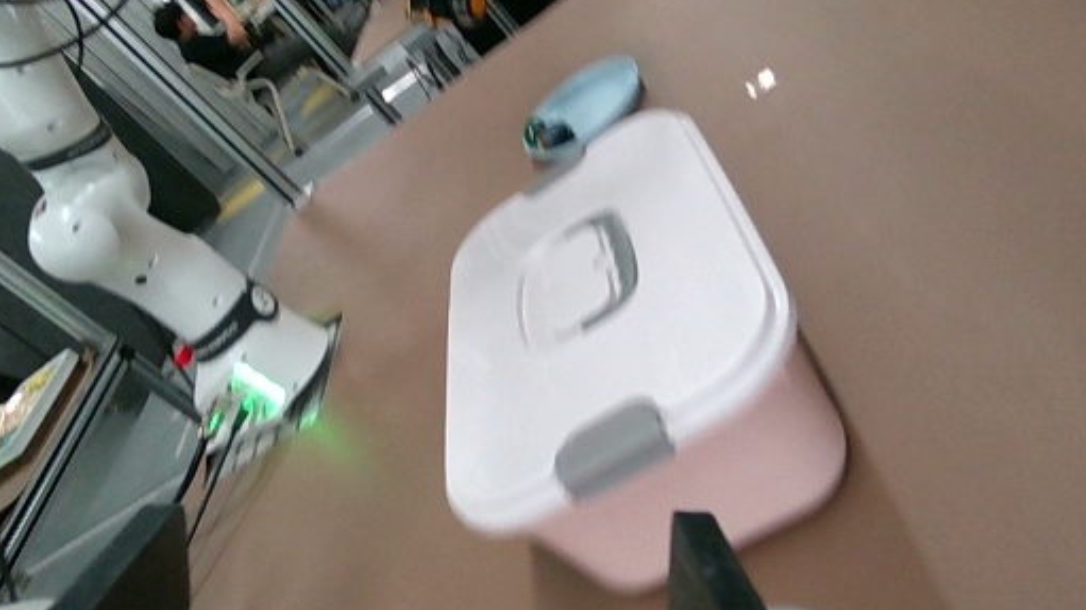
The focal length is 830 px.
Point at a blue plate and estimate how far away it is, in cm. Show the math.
Position in the image: (583, 103)
Edge pixels: (530, 153), (637, 65)
Size in the image = √((637 - 530)² + (153 - 65)²) = 139 px
Real size ≈ 18.3 cm
Distance from the camera = focal length · real size / size in the image = 830 · 18.3 / 139 = 109.3 cm
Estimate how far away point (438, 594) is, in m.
0.67
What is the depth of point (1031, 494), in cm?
43.5
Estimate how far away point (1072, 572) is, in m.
0.40
